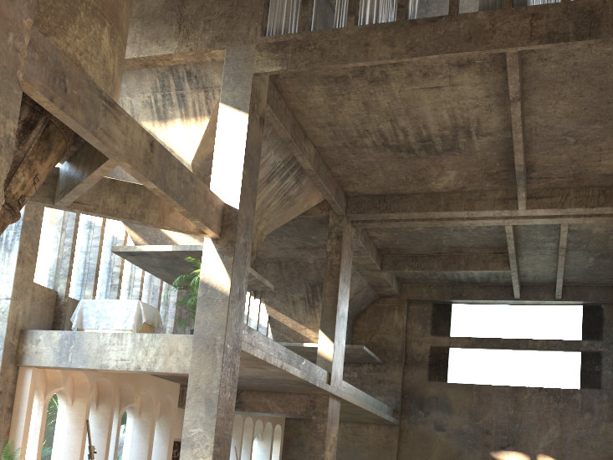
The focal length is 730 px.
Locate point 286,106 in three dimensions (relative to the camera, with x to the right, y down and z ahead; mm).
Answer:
(-430, -2536, 16124)

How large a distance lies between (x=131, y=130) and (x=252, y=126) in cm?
378

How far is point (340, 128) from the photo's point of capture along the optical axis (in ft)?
55.7

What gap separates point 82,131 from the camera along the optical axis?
9.40 metres

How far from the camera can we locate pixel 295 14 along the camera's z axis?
47.4ft

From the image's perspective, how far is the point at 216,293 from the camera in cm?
1272

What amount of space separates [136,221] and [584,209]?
454 inches

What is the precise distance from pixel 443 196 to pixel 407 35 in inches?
288

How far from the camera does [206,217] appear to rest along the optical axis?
12520 millimetres

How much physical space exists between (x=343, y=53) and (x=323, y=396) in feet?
30.1

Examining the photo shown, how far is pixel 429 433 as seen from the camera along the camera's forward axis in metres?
27.0

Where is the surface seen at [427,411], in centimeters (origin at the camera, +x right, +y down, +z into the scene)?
(462, 684, 2728)

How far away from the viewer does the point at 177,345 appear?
13.1 meters

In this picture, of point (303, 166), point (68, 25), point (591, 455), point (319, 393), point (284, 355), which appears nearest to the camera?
point (68, 25)

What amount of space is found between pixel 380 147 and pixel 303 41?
4.49 metres

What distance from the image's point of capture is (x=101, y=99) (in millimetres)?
9727

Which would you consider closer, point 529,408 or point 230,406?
point 230,406

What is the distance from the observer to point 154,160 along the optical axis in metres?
10.9

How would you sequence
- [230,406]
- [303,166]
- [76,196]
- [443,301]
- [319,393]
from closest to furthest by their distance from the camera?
1. [76,196]
2. [230,406]
3. [303,166]
4. [319,393]
5. [443,301]

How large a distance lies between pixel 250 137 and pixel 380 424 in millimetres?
16744

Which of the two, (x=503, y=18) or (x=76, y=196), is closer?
(x=76, y=196)

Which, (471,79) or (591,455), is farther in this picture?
(591,455)

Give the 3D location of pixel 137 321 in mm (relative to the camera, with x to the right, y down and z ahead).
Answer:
(-3311, 1772, 14247)
